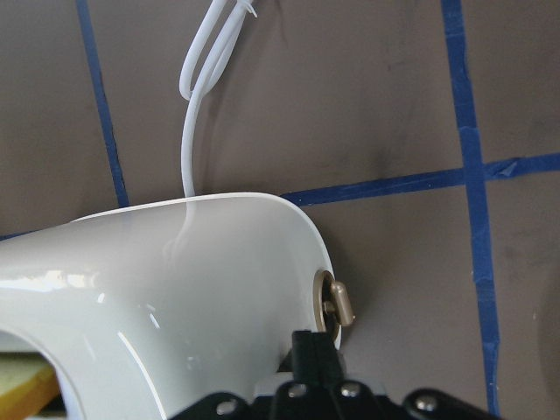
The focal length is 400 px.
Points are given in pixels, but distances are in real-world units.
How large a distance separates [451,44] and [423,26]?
0.018 meters

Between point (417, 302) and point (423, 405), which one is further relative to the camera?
point (417, 302)

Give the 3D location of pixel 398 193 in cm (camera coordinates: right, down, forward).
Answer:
(6.7, -0.8, 24.1)

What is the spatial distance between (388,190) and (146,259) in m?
0.151

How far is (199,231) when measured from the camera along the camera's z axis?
17.7cm

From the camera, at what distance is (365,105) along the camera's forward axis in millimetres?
238

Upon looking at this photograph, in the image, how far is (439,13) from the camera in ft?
0.713

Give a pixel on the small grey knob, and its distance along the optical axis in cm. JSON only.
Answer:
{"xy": [339, 302], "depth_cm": 21.7}

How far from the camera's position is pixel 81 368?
127 millimetres

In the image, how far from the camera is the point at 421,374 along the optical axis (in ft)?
0.839

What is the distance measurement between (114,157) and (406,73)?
0.214 meters

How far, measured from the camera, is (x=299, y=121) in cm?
25.3

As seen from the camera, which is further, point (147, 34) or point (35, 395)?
point (147, 34)

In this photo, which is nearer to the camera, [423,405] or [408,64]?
[423,405]

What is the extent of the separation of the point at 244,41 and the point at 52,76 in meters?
0.163

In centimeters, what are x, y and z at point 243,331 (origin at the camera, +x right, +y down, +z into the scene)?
(-1.6, 4.7, 15.4)

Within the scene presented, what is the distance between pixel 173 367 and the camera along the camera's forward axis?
12.5cm

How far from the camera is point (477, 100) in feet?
0.718
